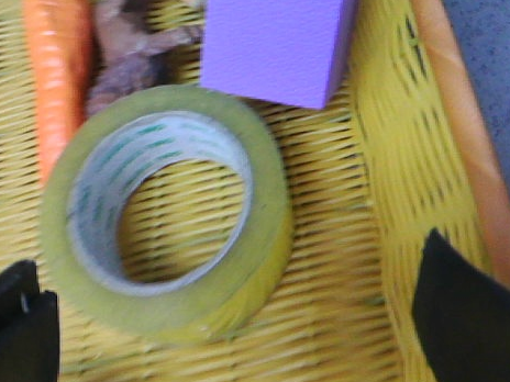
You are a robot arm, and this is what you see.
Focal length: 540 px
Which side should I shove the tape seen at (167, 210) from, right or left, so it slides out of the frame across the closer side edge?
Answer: Right.
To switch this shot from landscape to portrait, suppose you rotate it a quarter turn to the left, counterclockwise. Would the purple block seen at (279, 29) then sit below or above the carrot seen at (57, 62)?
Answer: Above.
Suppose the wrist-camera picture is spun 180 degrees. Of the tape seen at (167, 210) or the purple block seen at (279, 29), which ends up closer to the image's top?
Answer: The tape.
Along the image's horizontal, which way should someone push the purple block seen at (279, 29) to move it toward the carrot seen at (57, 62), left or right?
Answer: Left.
